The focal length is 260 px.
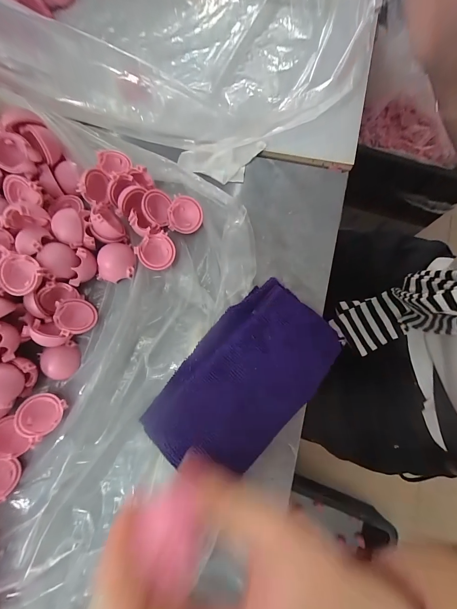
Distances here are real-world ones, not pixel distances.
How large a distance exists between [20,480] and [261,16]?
478mm

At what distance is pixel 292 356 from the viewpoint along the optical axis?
196mm

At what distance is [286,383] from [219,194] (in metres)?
0.161

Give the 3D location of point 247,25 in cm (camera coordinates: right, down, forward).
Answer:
(1.9, -28.7, 26.4)

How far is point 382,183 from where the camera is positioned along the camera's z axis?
30.41 inches

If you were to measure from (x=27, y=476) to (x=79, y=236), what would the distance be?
0.184 m

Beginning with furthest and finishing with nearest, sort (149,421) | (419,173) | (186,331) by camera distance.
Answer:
(419,173) → (186,331) → (149,421)

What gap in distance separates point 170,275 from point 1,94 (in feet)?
0.657

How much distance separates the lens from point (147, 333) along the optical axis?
0.208 meters

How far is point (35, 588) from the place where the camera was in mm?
174

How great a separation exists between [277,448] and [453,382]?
17.1cm

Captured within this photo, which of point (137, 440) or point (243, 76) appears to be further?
point (243, 76)

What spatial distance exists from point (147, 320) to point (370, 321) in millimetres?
272

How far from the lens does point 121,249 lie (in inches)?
8.40

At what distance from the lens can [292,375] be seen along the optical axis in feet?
0.631

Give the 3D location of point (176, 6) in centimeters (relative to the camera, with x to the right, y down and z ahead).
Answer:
(-5.9, -34.1, 29.4)

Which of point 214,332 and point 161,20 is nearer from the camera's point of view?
point 214,332

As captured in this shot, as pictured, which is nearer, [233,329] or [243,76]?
[233,329]

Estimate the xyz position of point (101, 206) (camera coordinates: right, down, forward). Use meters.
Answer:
(-0.105, -0.081, 0.212)

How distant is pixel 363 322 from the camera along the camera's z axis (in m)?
0.325

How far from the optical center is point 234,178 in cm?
23.6

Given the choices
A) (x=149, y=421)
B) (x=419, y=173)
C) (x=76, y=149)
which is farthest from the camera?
(x=419, y=173)

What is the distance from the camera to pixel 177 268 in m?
0.225
